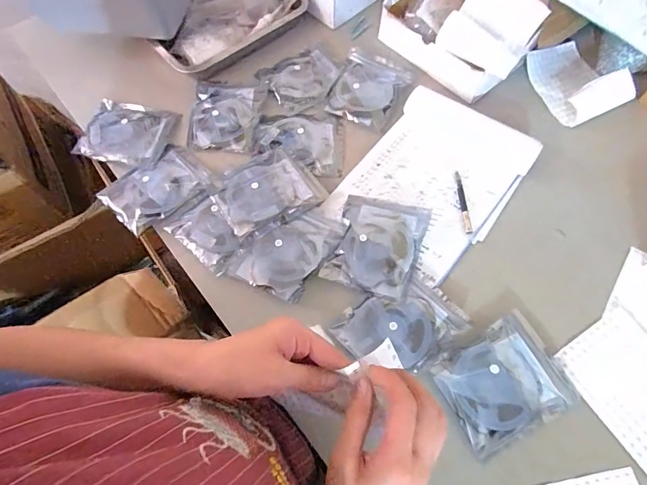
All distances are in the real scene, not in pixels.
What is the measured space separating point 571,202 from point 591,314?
177 millimetres

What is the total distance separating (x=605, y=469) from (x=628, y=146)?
1.597 feet

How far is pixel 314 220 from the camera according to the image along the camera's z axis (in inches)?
23.02

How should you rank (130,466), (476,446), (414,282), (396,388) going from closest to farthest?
(130,466) < (396,388) < (476,446) < (414,282)

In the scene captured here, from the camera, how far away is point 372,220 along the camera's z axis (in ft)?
1.912

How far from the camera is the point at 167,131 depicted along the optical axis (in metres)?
0.669

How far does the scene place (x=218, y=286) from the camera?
0.552 metres

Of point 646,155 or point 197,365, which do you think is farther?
point 646,155

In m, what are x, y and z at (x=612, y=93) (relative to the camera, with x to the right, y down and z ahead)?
(0.483, -0.248, 0.653)

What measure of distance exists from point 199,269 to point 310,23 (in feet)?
1.782

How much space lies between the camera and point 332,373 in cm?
34.8

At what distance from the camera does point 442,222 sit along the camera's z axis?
58.5 cm

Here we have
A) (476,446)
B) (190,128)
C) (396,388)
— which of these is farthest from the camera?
(190,128)

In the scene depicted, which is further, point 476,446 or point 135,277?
point 135,277

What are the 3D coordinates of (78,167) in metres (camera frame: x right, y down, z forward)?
(-0.691, -0.212, 1.100)

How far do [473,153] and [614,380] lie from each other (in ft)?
1.200

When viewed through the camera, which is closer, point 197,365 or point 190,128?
point 197,365

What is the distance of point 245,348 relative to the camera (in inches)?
12.60

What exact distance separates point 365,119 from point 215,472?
1.863 ft

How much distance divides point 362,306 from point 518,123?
0.413 meters

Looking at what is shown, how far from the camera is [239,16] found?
0.731 m

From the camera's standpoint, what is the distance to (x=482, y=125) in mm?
632

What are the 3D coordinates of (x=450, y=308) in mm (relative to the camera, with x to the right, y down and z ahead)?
(170, 88, 523)
